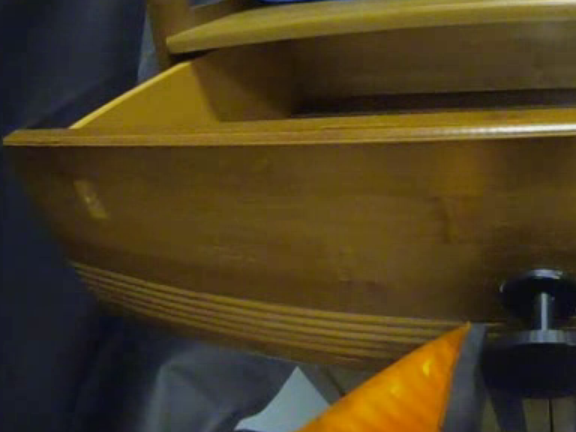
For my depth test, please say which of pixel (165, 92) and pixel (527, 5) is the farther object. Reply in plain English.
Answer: Pixel (165, 92).
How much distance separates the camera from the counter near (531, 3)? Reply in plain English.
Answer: That's 24 centimeters.
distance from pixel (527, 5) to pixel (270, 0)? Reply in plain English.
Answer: It's about 28 centimeters.
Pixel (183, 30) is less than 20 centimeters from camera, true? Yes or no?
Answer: no
